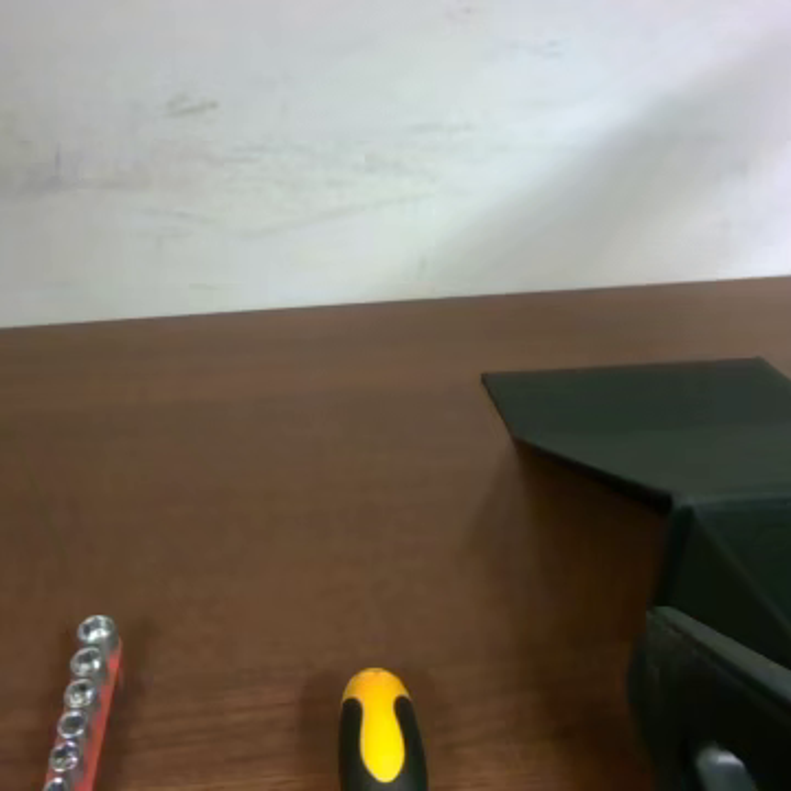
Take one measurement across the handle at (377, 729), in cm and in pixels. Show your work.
Actual size ≈ 2.6 cm
Edges: (341, 729), (418, 729)
Size in the image = 418 − 341 = 77 px
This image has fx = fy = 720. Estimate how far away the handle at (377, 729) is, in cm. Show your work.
Depth = focal length × actual size ÷ size in the image = 720 × 2.6 ÷ 77 = 24.3 cm
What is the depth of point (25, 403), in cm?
49.0
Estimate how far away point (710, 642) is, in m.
0.079
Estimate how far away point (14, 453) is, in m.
0.437
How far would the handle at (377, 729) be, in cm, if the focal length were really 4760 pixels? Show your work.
Depth = focal length × actual size ÷ size in the image = 4760 × 2.6 ÷ 77 = 160.7 cm
